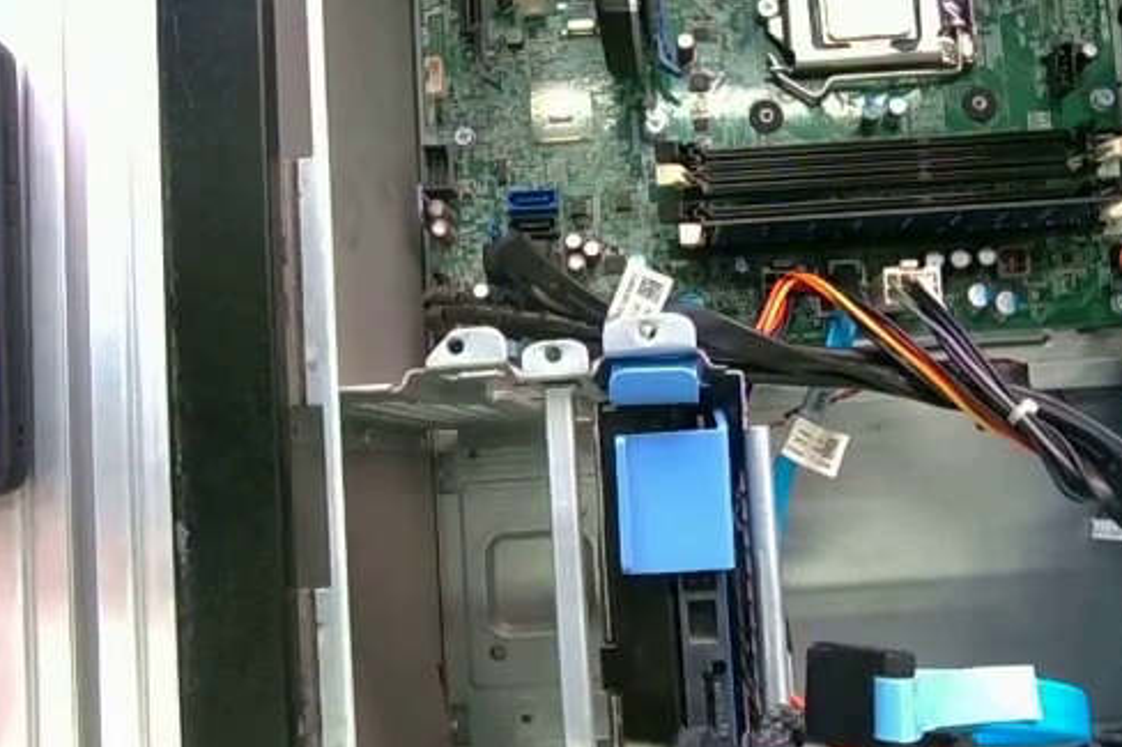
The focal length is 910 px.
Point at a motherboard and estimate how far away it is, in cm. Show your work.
Location: (736, 67)
Opposite edges: (424, 90), (1118, 90)
Apparent span = 1118 - 424 = 694 px
True span ~ 24.2 cm
Depth = focal length * true span / apparent span = 910 * 24.2 / 694 = 31.7 cm
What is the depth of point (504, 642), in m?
0.32
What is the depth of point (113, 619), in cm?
32.5
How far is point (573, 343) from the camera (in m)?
0.17
